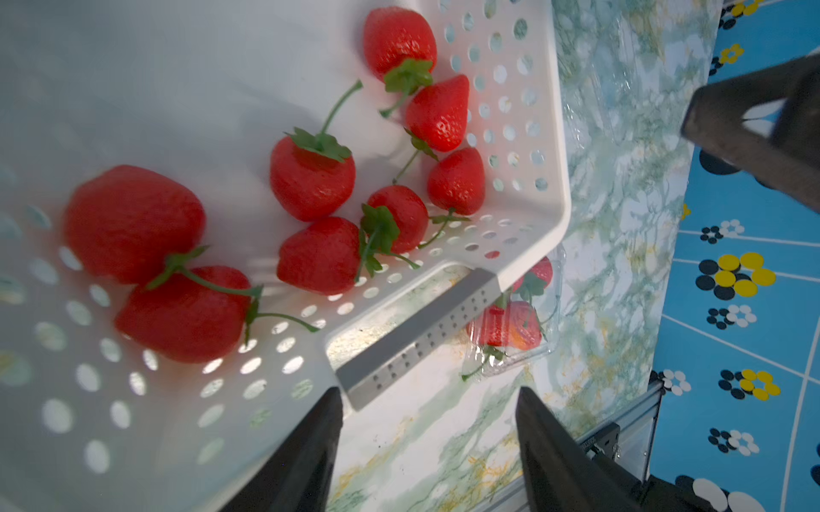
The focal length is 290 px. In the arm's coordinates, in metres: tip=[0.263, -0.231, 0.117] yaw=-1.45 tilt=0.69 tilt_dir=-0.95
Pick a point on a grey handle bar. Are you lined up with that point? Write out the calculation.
Grey handle bar: at (417, 328)
Going straight down, the gripper lands at: (391, 371)
Offset right in the image ~ 0.015 m
Offset up in the image ~ 0.011 m
Image right, in the arm's axes = (cos(yaw), sin(yaw)) = (cos(-1.45), sin(-1.45)) = (0.121, -0.993)
Image up, in the arm's axes = (-sin(yaw), cos(yaw)) = (0.993, 0.121)
Move = offset right * image right + offset up * image up = 0.015 * (0.121, -0.993) + 0.011 * (0.993, 0.121) = (0.013, -0.014) m
Goal = tip + move = (0.263, -0.231) + (0.013, -0.014) = (0.276, -0.245) m
Distance to move = sqrt(0.013**2 + (-0.014)**2) = 0.019 m
Lined up (within 0.02 m)? 0.019 < 0.02, so yes
